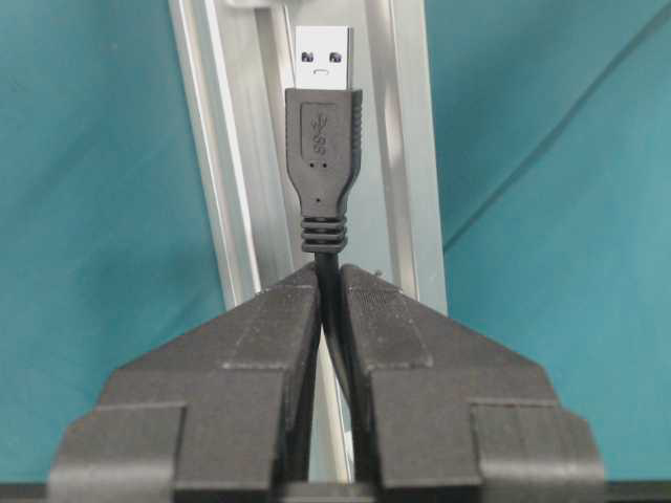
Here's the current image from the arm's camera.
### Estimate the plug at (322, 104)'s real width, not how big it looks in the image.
about 1.6 centimetres

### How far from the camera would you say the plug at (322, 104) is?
about 14.2 centimetres

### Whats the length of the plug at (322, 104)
about 4.8 centimetres

